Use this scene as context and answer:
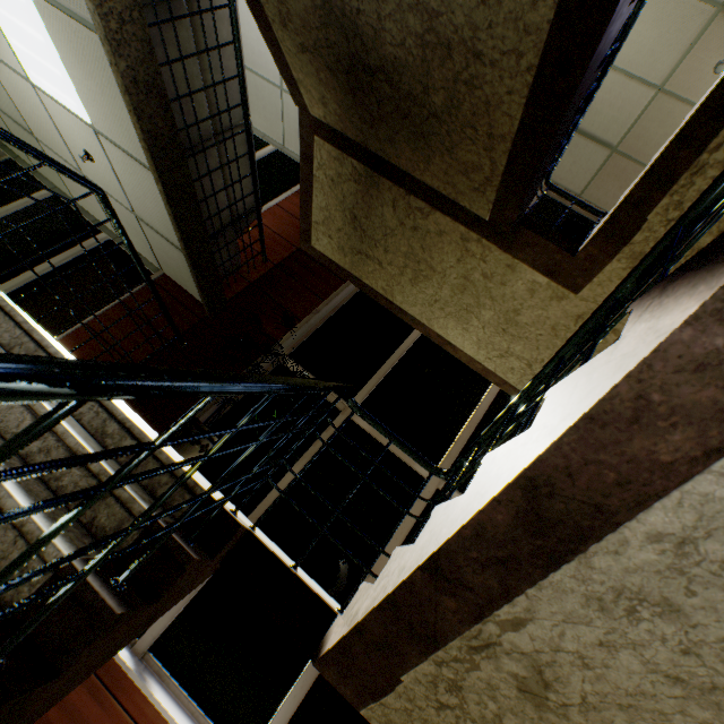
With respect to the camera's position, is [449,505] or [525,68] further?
[525,68]

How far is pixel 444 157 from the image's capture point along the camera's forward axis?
9.91ft

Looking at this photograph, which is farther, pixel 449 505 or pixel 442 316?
pixel 442 316

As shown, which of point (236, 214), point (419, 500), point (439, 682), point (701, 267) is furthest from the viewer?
point (236, 214)

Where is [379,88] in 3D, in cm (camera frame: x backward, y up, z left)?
(-277, 209, -13)

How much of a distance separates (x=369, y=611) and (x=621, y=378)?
111cm

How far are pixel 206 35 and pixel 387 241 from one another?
2.53 m

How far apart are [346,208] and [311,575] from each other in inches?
169

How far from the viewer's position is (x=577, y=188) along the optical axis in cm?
751

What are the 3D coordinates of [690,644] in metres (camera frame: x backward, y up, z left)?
(-0.82, -0.64, -0.74)

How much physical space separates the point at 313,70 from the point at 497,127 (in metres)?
1.82

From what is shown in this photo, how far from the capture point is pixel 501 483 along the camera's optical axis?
3.07 feet

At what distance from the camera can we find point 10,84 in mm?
4043

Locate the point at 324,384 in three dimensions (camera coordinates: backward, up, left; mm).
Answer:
(-1634, -100, 171)

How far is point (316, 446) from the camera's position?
4434 millimetres

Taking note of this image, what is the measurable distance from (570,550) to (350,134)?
404 cm

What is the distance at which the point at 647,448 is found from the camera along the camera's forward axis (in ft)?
2.44

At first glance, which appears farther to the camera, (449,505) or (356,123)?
(356,123)

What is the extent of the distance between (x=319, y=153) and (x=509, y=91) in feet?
9.05

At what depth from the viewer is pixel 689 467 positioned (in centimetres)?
72

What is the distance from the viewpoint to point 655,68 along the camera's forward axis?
5746mm

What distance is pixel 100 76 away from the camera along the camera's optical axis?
2.79 meters

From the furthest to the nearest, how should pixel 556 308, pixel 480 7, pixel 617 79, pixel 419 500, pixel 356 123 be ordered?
pixel 617 79 > pixel 419 500 > pixel 556 308 > pixel 356 123 > pixel 480 7
